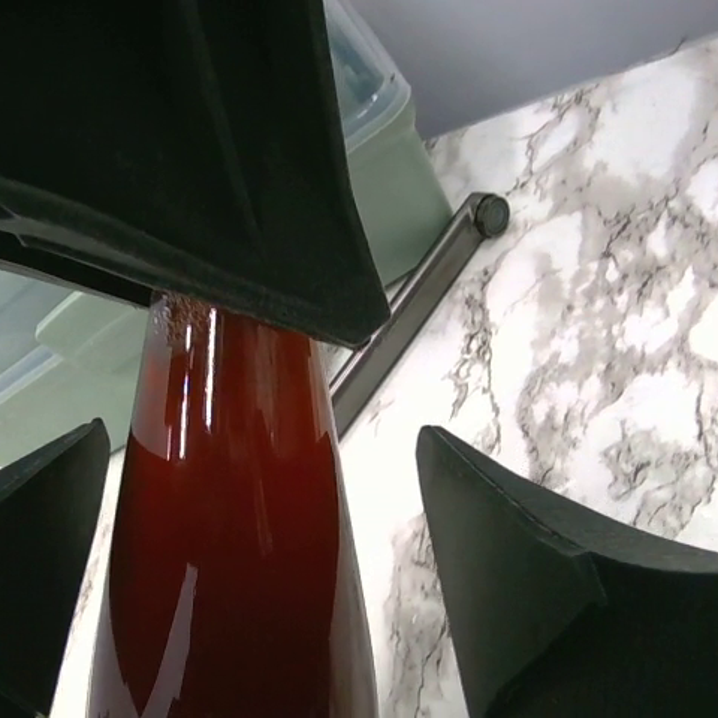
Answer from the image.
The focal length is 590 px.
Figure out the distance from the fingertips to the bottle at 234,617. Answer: Approx. 48 mm.
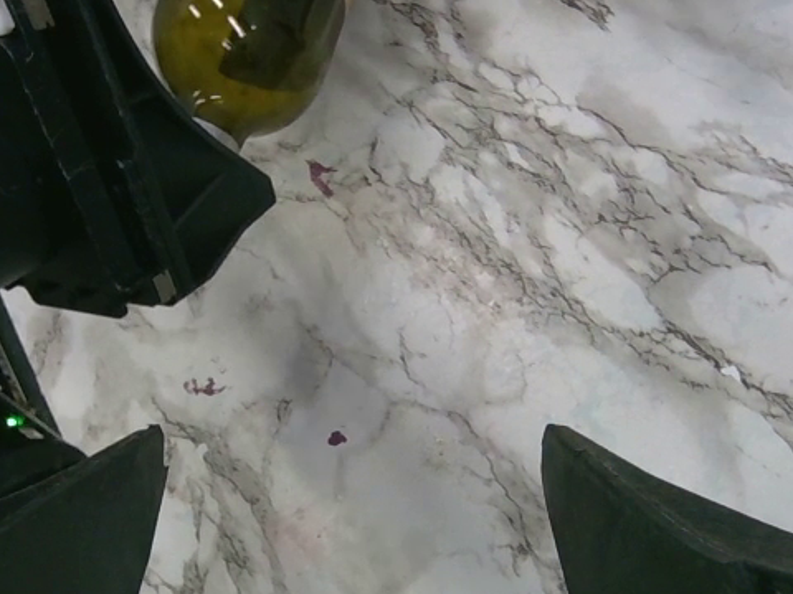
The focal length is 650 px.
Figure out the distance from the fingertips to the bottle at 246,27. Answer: Approx. 180 mm.
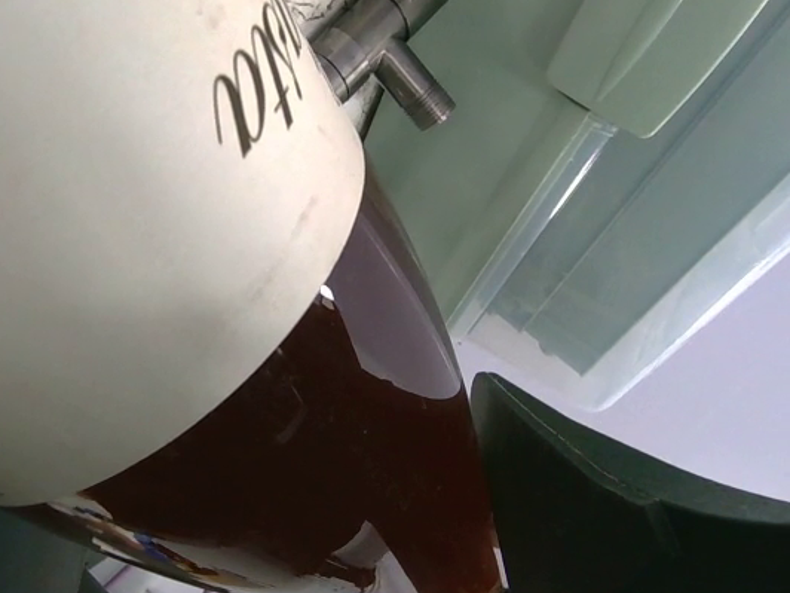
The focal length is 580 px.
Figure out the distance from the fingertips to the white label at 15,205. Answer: Approx. 104 mm.
